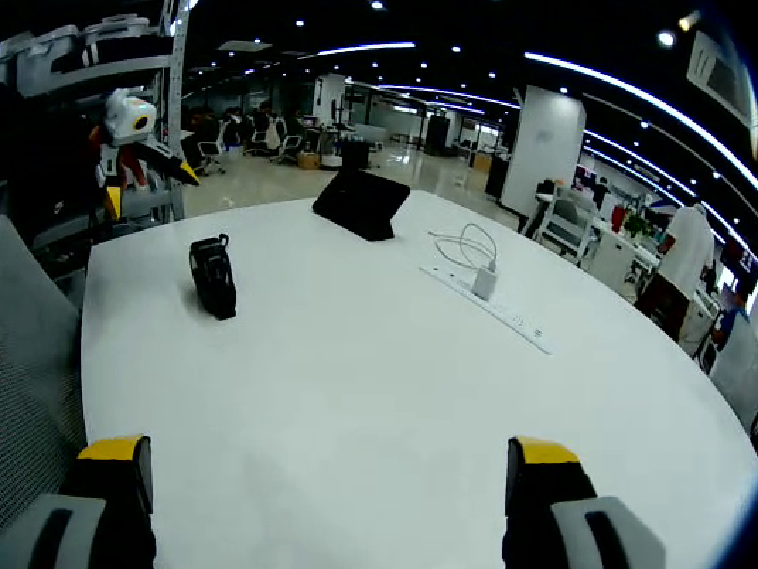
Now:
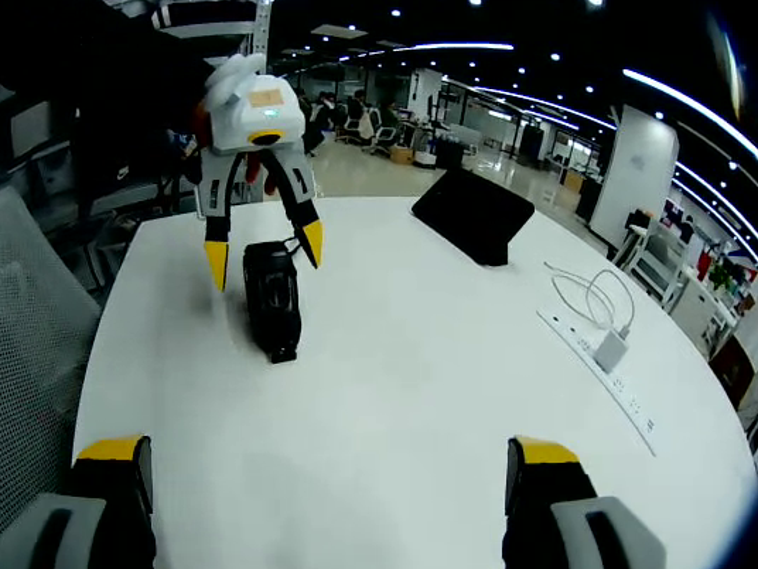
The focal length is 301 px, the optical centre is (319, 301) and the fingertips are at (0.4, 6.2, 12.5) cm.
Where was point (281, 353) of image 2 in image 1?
[225, 314]
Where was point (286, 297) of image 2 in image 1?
[224, 271]
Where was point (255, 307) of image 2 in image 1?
[203, 285]
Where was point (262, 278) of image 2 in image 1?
[206, 260]
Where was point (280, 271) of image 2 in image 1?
[218, 254]
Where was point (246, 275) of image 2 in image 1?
[193, 264]
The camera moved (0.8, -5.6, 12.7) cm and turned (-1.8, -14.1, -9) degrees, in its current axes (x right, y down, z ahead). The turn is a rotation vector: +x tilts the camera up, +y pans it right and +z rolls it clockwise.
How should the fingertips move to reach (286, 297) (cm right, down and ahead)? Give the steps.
In image 1: (224, 271)
Lens distortion: too large to triangulate
Estimated depth ≈ 25.9 cm
Right of the camera = (x − centre x) × depth / focal length = (286 − 319) × 25.9 / 301 = -2.8 cm
Down from the camera = (y − centre y) × depth / focal length = (297 − 301) × 25.9 / 301 = -0.3 cm
Offset = (right, down, depth) − fingertips = (-2.8, -0.3, 25.9) − (0.4, 6.2, 12.5) = (-3.2, -6.5, 13.4) cm
Between the fingers? no
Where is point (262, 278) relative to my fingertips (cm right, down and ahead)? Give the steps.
In image 1: (206, 260)
Lens distortion: too large to triangulate
Estimated depth ≈ 25.3 cm
Right of the camera = (x − centre x) × depth / focal length = (262 − 319) × 25.3 / 301 = -4.8 cm
Down from the camera = (y − centre y) × depth / focal length = (278 − 301) × 25.3 / 301 = -1.9 cm
Offset = (right, down, depth) − fingertips = (-4.8, -1.9, 25.3) − (0.4, 6.2, 12.5) = (-5.2, -8.1, 12.8) cm
Between the fingers? no
